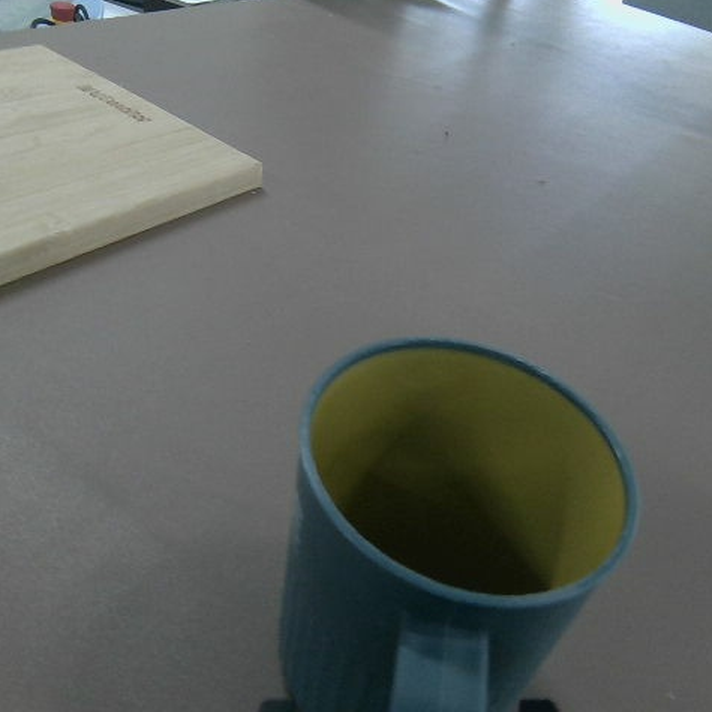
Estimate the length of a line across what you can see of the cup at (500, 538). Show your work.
Real size ~ 7.3 cm
Edges: (294, 518), (624, 550)
Size in pixels = sqrt((624 - 294)**2 + (550 - 518)**2) = 332 px
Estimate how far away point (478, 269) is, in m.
0.422
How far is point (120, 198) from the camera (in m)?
0.383
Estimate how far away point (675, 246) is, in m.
0.489
